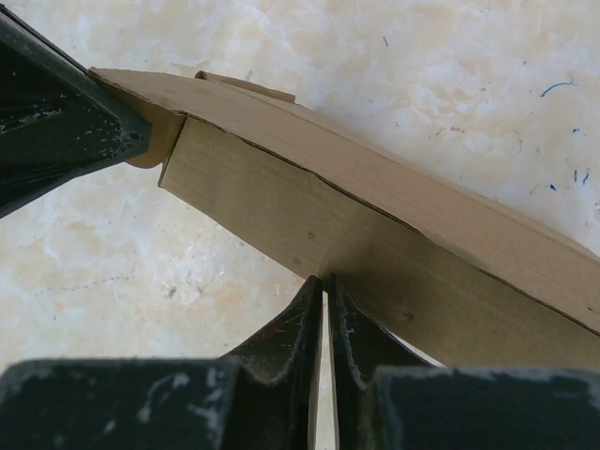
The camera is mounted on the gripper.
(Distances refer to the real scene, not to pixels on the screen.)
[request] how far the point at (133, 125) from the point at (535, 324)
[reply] ~143 millimeters
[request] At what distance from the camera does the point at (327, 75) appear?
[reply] ~254 millimeters
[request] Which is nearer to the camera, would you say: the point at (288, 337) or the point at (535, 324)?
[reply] the point at (288, 337)
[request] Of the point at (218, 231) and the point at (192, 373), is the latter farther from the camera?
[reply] nope
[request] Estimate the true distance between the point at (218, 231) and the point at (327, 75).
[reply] ~119 millimeters
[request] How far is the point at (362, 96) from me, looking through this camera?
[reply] ~247 millimeters
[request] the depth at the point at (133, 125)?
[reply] ~135 millimeters
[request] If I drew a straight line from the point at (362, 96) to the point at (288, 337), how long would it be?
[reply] ~194 millimeters
